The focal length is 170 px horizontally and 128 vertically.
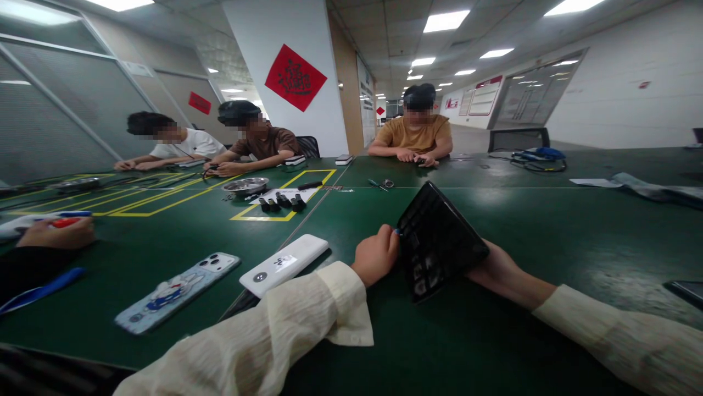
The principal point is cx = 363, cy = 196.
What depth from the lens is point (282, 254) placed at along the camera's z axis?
0.323 m

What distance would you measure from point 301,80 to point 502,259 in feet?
11.018

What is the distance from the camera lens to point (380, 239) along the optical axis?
0.961 ft

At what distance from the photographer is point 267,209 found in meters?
0.544

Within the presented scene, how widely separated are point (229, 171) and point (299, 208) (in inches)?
29.86

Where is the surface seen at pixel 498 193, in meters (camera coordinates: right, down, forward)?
(0.468, -0.015, 0.594)

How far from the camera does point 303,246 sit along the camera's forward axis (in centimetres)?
34.3

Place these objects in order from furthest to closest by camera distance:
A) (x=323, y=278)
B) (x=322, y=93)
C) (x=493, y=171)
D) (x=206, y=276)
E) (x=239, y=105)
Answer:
(x=322, y=93), (x=239, y=105), (x=493, y=171), (x=206, y=276), (x=323, y=278)

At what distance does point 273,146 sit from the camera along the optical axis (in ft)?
4.326

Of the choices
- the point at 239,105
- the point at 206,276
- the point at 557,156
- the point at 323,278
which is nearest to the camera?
the point at 323,278

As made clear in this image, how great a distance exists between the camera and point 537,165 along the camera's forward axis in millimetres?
841

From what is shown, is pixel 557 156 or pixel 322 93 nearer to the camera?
pixel 557 156

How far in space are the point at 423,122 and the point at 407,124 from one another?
155 millimetres

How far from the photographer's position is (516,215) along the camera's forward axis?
479 mm

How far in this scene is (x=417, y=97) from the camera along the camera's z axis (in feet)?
3.381

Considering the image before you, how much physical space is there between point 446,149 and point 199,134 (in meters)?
2.172

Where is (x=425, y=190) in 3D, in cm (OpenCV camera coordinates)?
(12.6, -1.7, 35.0)

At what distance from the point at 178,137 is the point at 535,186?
2.726 meters

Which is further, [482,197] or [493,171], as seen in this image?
[493,171]

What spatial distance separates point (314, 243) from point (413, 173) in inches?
26.37

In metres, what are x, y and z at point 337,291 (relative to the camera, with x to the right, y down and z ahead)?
(-0.035, 0.167, 0.227)

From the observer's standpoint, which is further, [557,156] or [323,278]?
[557,156]

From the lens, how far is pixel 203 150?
1594mm
